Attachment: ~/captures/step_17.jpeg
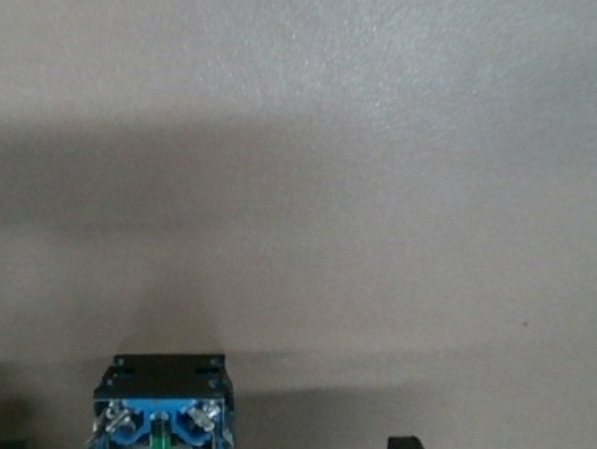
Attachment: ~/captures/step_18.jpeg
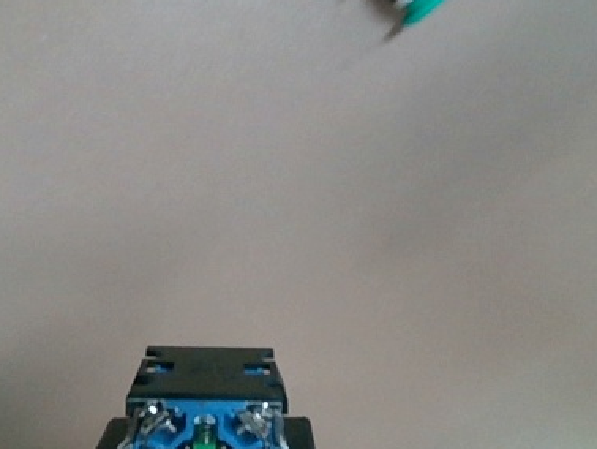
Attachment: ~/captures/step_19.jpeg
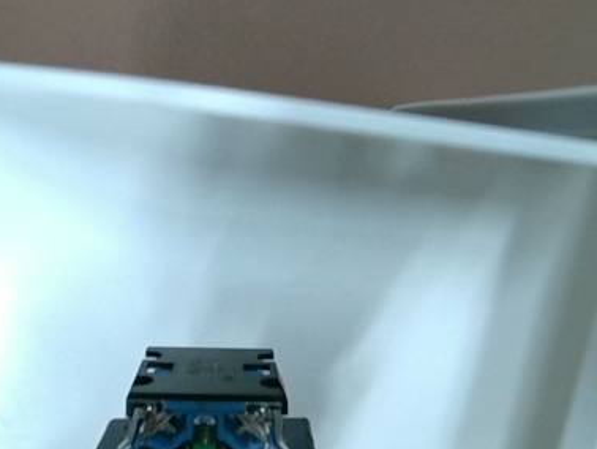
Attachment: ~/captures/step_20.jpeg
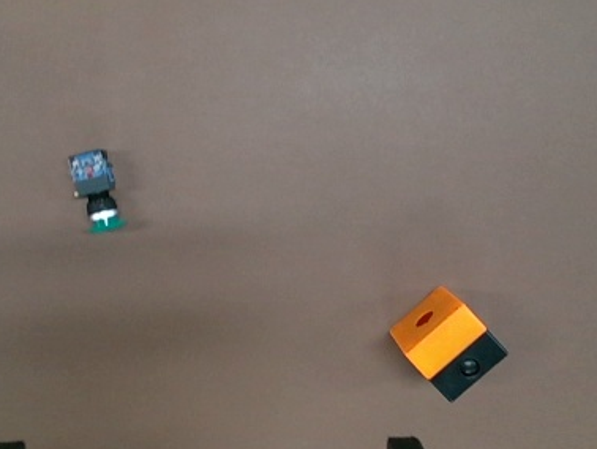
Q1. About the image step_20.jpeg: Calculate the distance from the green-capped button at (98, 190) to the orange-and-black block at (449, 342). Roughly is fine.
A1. 36 cm

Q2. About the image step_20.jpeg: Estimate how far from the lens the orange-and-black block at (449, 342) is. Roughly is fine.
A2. 57 cm

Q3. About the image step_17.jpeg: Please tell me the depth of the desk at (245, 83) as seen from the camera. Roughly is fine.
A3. 16 cm

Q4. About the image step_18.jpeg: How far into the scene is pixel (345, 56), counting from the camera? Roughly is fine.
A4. 37 cm

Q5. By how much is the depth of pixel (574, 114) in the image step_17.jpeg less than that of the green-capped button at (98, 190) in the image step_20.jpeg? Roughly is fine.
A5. 41 cm

